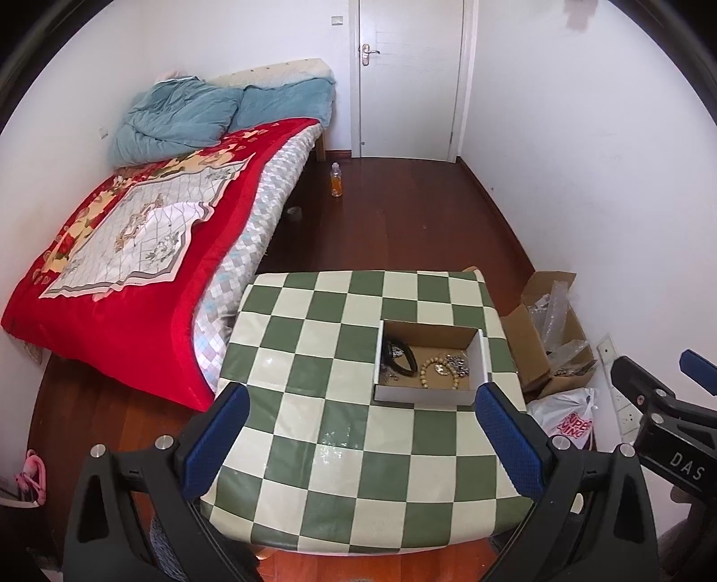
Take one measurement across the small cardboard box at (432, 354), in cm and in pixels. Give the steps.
Actual size ≈ 13.8 cm
Edges: (428, 406), (435, 324)
Apparent size = √((435 - 428)² + (406 - 324)²) = 82 px
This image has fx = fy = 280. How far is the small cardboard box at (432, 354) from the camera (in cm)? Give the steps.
Distance = focal length · actual size / apparent size = 280 · 13.8 / 82 = 47.1 cm
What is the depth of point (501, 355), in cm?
48.4
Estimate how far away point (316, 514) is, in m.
0.315
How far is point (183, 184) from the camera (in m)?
0.948
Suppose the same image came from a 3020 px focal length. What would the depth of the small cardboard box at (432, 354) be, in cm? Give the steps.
Distance = focal length · actual size / apparent size = 3020 · 13.8 / 82 = 508.2 cm
